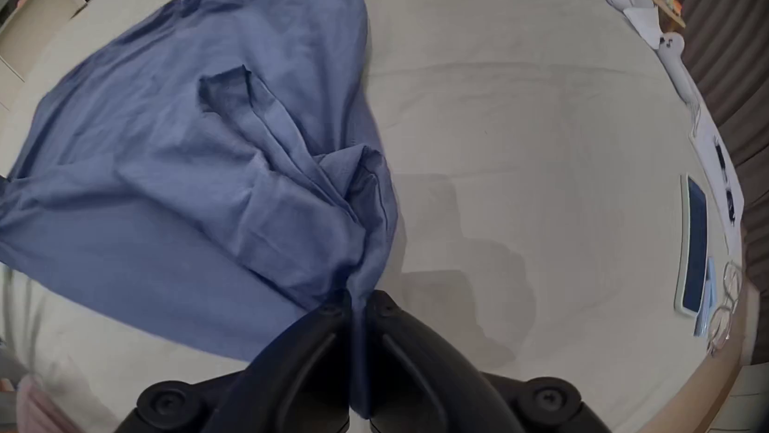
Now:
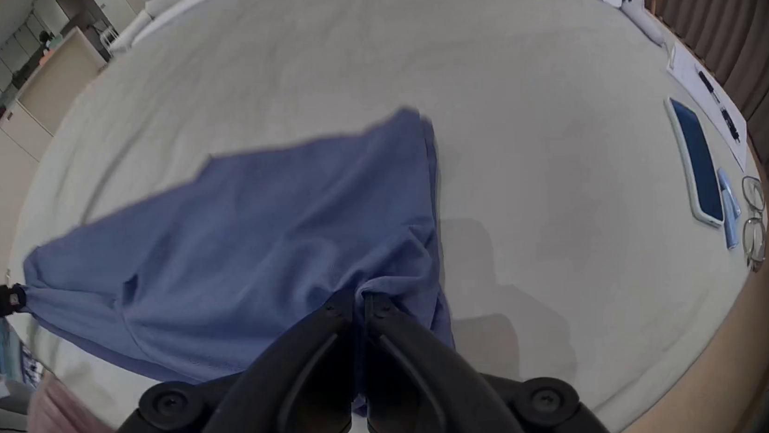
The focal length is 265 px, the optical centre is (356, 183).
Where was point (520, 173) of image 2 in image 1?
[521, 277]
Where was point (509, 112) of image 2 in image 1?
[528, 188]
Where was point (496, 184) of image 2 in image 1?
[492, 290]
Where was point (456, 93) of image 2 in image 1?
[470, 150]
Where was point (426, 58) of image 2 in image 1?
[438, 83]
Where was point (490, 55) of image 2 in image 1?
[518, 94]
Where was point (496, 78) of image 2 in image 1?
[521, 132]
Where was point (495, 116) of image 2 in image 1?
[511, 193]
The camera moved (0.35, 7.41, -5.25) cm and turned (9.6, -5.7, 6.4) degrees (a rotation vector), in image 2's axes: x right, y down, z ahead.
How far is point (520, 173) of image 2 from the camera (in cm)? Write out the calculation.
In image 1: (521, 277)
Lens distortion: too large to triangulate
Estimated depth ~ 16.7 cm
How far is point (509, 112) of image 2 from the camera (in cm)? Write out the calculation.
In image 1: (528, 188)
Lens distortion: too large to triangulate
Estimated depth ~ 19.3 cm
